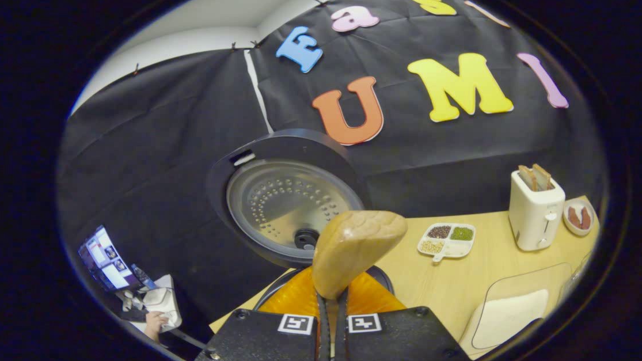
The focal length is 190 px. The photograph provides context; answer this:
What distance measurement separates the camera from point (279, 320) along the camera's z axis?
58 millimetres

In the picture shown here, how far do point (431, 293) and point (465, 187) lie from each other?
473 millimetres

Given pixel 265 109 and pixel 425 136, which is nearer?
pixel 425 136

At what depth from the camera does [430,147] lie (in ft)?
1.932

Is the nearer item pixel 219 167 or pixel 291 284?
pixel 291 284

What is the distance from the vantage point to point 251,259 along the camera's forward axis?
103.0 cm

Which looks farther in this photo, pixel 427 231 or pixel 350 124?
pixel 350 124

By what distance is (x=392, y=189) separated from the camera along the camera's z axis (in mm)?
718

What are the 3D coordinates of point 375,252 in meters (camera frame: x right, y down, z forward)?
(0.025, 0.038, 0.077)

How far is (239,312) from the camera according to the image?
0.196ft

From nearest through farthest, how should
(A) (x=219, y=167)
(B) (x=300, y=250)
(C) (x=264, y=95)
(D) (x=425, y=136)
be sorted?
(A) (x=219, y=167) < (B) (x=300, y=250) < (D) (x=425, y=136) < (C) (x=264, y=95)

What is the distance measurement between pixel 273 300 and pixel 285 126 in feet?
3.115

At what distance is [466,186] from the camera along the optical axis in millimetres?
533

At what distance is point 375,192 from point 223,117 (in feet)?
2.921

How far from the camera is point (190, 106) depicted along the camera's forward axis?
0.884 metres

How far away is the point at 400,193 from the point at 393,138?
25.2cm

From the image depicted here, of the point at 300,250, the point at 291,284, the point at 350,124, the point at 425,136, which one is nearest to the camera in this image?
the point at 291,284

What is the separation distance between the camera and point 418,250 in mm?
442

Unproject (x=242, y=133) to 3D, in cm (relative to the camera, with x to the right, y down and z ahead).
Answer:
(-41.7, -28.7, 88.6)

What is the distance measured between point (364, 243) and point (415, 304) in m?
0.367

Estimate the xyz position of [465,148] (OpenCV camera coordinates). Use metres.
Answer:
(0.518, -0.141, 0.507)

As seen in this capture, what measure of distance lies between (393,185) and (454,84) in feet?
1.778

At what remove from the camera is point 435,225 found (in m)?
0.528
